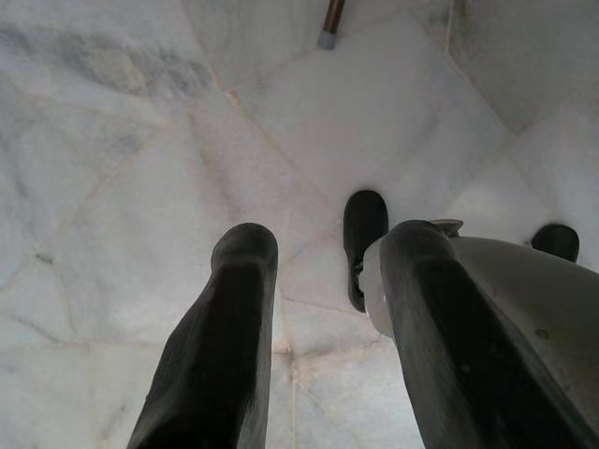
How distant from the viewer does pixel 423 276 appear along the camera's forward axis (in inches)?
3.01

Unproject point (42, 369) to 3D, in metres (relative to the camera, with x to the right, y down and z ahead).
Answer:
(-0.446, 0.253, 0.663)

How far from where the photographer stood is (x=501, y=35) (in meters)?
0.580

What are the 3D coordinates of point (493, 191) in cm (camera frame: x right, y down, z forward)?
(29.4, -4.8, 59.6)

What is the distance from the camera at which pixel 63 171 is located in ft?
2.061

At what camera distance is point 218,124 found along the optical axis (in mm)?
604

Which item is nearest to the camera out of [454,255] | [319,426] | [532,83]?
[454,255]

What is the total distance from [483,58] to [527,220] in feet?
0.839

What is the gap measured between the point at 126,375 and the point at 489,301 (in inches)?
28.21

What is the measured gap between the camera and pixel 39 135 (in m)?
0.625

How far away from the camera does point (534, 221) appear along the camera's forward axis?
0.597m

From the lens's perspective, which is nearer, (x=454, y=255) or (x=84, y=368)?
(x=454, y=255)

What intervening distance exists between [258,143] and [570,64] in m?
0.483

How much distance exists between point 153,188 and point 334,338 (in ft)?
1.240

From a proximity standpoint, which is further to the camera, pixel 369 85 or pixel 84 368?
pixel 84 368

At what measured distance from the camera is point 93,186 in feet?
2.057

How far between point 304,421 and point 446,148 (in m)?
0.497

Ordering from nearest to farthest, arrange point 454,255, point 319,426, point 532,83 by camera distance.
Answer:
point 454,255
point 532,83
point 319,426

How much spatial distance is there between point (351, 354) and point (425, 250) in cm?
58.0

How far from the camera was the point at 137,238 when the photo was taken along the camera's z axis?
24.84 inches

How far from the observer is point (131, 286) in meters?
0.640

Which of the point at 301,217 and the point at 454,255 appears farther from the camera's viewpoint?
the point at 301,217

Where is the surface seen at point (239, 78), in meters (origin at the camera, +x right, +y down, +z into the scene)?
(-0.098, -0.223, 0.596)
